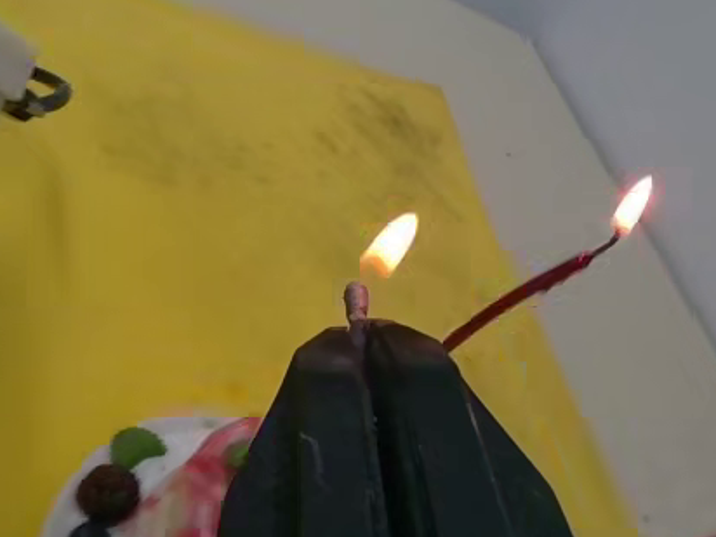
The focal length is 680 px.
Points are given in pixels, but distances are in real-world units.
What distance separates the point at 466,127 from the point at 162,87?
31.3 cm

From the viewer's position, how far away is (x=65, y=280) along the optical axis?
0.27 meters

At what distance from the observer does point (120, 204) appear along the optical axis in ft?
1.02

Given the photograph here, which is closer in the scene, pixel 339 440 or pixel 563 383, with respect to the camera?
pixel 339 440

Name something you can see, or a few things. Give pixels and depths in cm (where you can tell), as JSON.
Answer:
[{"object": "short burning match", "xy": [358, 301], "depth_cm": 11.1}, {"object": "lit candle", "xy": [523, 289]}]

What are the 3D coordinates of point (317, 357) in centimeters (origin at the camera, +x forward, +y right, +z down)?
(8.1, -0.5, 1.1)

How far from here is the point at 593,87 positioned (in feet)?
2.63

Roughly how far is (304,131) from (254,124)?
0.128ft

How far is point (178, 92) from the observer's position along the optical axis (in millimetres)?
387

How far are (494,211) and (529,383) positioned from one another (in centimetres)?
17.8

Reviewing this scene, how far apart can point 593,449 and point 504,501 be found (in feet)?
1.26

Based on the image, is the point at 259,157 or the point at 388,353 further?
the point at 259,157

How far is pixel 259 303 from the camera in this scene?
0.33m

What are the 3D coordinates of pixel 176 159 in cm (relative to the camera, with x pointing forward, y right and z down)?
(35.3, -9.6, -5.8)

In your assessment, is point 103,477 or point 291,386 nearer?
point 291,386

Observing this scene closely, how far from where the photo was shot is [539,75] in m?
0.82

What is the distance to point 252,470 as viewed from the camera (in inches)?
2.68

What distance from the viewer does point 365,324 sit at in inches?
3.93
